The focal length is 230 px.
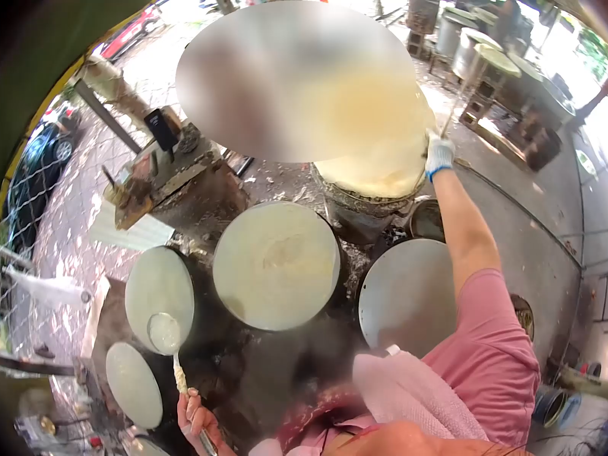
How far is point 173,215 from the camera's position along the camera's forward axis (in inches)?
30.70

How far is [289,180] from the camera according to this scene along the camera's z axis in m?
1.62

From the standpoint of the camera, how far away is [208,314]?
2.780 feet

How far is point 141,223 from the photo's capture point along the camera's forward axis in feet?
3.69

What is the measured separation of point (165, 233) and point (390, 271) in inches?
58.80

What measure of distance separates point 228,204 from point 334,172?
21.60 inches

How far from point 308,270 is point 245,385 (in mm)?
1167

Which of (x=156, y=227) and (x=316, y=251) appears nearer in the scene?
(x=316, y=251)

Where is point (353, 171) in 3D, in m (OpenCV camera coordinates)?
(0.132, -0.153, 0.614)

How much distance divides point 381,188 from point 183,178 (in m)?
0.63

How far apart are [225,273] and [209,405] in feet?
4.36

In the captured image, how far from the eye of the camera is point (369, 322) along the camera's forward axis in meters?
0.58

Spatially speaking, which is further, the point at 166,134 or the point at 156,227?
the point at 156,227

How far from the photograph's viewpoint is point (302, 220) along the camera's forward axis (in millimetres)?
694

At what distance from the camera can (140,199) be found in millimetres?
663

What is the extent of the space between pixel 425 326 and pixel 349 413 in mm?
368

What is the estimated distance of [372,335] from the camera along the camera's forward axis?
1.852 feet

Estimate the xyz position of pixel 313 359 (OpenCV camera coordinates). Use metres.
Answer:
(0.046, 0.751, 1.194)

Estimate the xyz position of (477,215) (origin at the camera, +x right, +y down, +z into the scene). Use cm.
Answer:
(30.7, -2.8, 33.2)

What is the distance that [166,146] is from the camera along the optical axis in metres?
0.72
